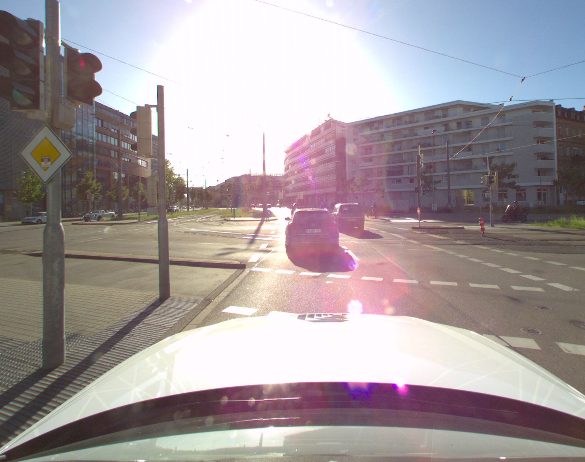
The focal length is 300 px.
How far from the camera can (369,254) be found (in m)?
9.24

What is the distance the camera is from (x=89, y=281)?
7.22 metres

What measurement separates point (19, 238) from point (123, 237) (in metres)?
6.79

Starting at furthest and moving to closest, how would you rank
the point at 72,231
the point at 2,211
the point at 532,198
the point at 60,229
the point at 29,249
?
the point at 532,198 > the point at 2,211 > the point at 60,229 > the point at 72,231 > the point at 29,249

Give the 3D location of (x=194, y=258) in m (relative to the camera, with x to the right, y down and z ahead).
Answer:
(-3.07, 0.80, 10.10)

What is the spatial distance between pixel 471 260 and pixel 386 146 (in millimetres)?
64731

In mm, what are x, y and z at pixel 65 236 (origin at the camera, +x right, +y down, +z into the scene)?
(-14199, 224, 20614)

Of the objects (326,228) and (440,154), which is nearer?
(326,228)

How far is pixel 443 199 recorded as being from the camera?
60.4m

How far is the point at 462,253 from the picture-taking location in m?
9.10

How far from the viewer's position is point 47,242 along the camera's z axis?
17197 mm

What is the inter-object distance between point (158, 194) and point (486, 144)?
64.3 metres

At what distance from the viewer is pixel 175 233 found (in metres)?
20.5

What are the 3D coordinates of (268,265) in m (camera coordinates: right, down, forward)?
(-0.57, 0.85, 8.03)

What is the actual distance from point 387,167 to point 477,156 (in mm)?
18999

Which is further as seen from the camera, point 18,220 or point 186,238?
point 18,220

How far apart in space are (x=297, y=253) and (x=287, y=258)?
2.89 ft

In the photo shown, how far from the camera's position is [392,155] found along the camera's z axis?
67037mm

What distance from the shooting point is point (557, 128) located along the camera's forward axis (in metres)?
48.2

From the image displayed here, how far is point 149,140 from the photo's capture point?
5.23 meters

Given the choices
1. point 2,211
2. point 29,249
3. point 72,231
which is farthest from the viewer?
point 2,211

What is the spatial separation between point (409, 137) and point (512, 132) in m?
19.2

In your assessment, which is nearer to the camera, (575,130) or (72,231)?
(72,231)
